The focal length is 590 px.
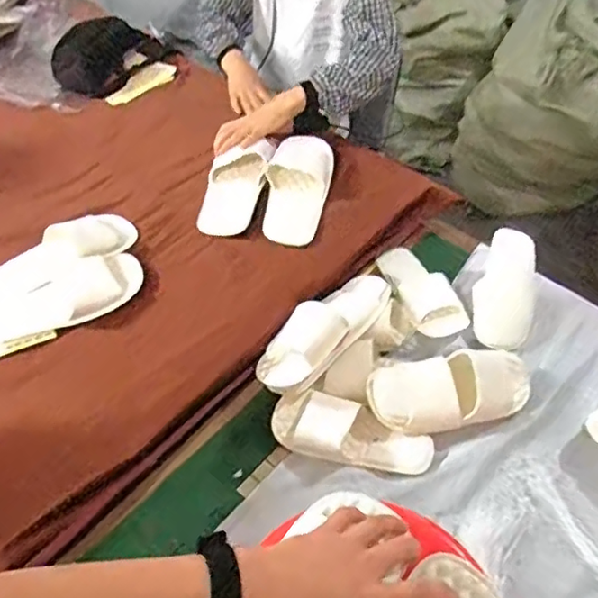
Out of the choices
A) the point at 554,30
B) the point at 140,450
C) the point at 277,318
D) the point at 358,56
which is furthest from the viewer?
the point at 554,30

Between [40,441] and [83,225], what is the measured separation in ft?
1.238

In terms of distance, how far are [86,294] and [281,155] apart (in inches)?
17.47

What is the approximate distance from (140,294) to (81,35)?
0.743 metres

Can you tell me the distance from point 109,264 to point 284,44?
2.453 feet

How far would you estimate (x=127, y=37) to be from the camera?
1.354 m

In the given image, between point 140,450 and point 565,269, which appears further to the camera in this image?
point 565,269

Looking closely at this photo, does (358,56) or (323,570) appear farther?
(358,56)

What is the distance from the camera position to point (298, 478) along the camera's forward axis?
83.9 centimetres

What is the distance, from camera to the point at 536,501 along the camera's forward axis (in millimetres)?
832

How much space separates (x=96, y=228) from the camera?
0.973 m

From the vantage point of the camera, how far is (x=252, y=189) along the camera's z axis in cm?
106.0

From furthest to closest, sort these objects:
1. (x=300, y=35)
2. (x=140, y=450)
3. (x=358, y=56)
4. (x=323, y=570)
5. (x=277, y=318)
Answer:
(x=300, y=35), (x=358, y=56), (x=277, y=318), (x=140, y=450), (x=323, y=570)

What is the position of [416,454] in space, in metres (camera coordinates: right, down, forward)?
(0.169, 0.224, 0.851)

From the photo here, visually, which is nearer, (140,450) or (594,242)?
(140,450)

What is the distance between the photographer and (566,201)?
214.3 cm

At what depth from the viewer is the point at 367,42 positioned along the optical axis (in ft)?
3.731

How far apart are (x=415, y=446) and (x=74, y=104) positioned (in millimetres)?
981

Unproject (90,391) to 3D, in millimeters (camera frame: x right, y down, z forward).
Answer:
(-284, 126, 805)

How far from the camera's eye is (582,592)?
76.6 cm

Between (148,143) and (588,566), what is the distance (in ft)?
3.362

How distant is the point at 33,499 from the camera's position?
2.301ft

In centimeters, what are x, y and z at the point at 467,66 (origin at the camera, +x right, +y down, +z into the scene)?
(62.1, -85.6, 217.3)
